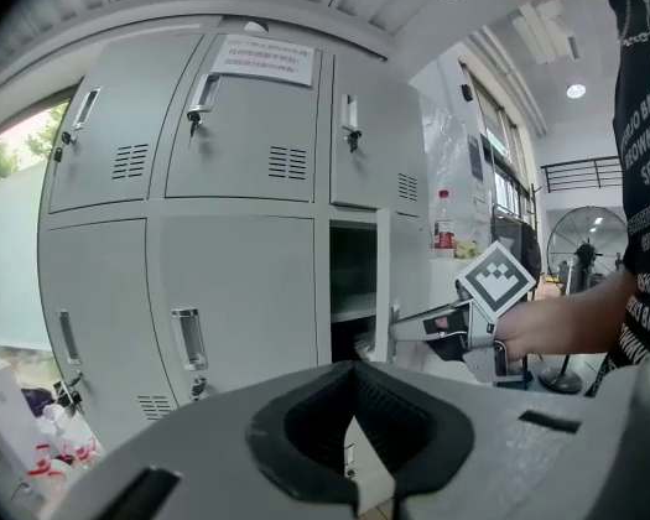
The point at (192, 398) has a depth from the camera of 25 centimetres.
Taking depth into account, the point at (295, 129) and the point at (221, 315) are 37 centimetres apart.
Of the point at (488, 303) and the point at (295, 129), the more remote from the camera is the point at (295, 129).
The estimated distance from the point at (273, 254) to the point at (211, 198) is 14 centimetres.
The real-world distance between the point at (264, 221) and the point at (488, 303) is approximately 35 centimetres.
